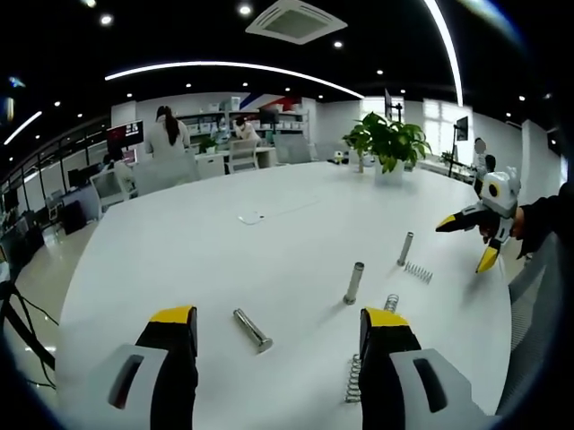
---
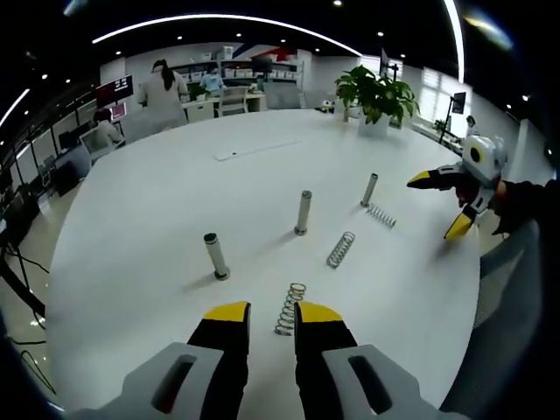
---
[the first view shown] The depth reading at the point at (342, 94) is 17.7 feet.
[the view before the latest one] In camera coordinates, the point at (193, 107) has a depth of 13.8 feet.
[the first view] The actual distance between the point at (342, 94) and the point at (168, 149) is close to 20.5 feet.
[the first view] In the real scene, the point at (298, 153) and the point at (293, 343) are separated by 7.4 feet, point to point.
